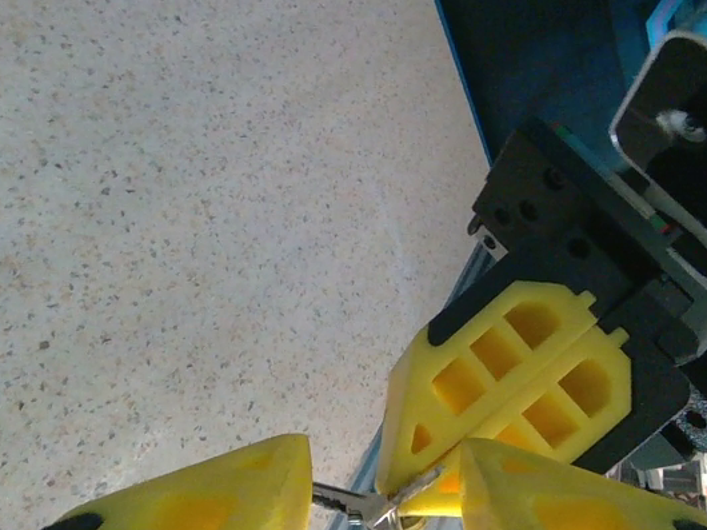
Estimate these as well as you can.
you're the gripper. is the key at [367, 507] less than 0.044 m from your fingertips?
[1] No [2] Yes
[2]
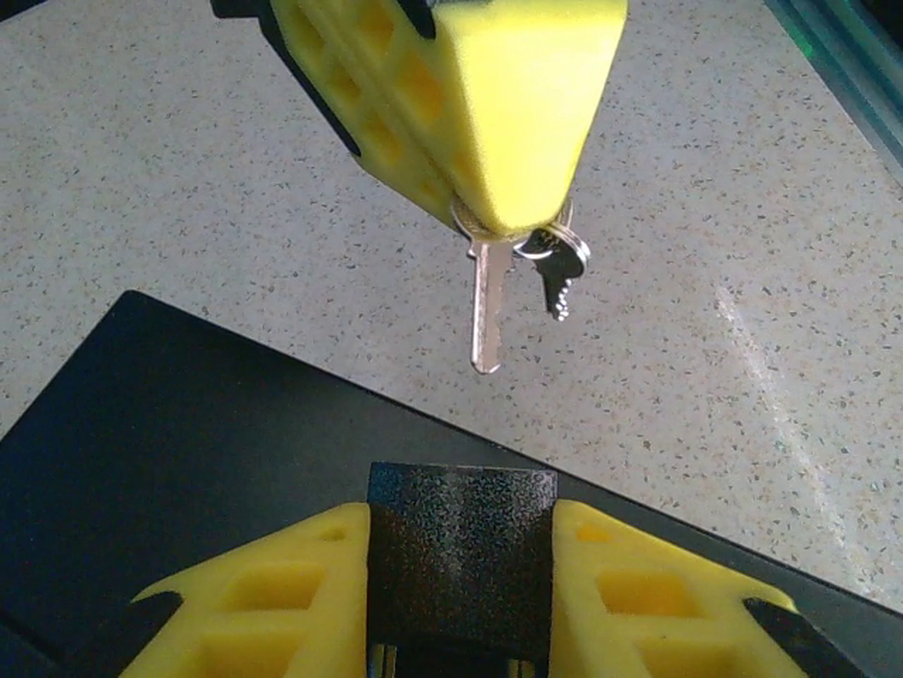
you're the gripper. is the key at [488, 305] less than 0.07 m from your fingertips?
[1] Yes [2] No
[1]
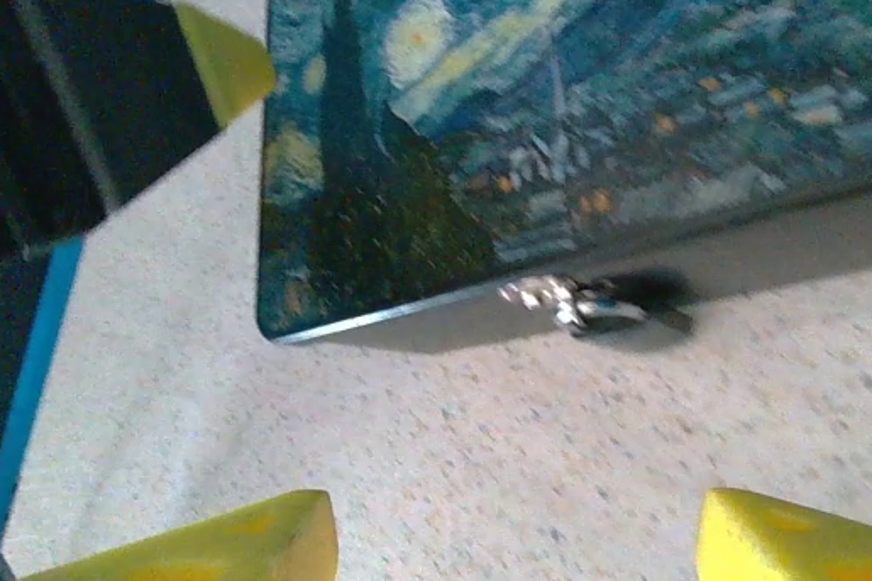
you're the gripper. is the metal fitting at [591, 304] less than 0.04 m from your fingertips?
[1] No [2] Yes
[1]
